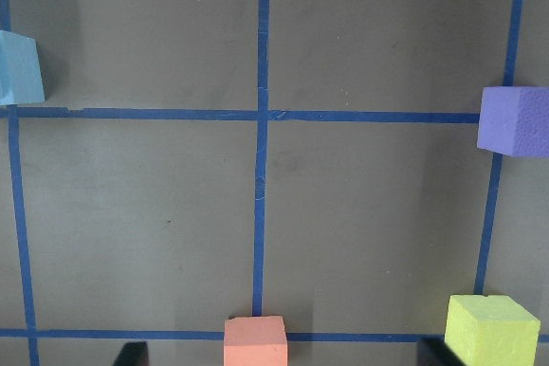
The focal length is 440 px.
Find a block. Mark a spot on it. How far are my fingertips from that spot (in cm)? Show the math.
Where the fingertips would meet: pixel (280, 350), depth ≈ 16.0 cm
Block: pixel (255, 339), depth ≈ 42.0 cm
Forward = object depth − fingertip depth = 42.0 − 16.0 = 26.0 cm
Right of the fingertips ≈ -0.4 cm
Down from the fingertips ≈ 8.3 cm
Total distance = √(forward² + right² + down²) = √(26.0² + (-0.4)² + 8.3²) = 27.3 cm
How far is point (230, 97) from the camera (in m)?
0.425
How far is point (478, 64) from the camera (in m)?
0.419
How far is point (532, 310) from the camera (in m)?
0.468
